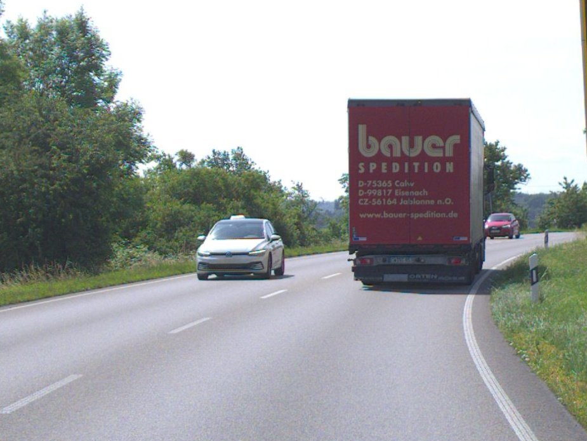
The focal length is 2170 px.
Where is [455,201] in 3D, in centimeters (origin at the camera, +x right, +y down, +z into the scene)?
(330, -39, 4413)

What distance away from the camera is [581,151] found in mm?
26408

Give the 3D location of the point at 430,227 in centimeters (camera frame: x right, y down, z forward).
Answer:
(278, 13, 4418)

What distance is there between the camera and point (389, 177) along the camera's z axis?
145 feet

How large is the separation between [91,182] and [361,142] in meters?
16.9

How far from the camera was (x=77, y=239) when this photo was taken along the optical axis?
60197mm

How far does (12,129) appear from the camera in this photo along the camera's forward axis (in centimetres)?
6713

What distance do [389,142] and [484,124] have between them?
2.00 m

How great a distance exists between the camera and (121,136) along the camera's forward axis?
60.1m

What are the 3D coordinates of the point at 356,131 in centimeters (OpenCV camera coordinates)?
(129, -180, 4425)

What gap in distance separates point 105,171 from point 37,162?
2643 millimetres

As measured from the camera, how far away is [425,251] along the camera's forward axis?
5086cm

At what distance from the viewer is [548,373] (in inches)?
830

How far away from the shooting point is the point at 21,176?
58.6 m

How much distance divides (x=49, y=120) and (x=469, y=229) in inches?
782

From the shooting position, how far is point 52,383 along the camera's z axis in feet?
64.6
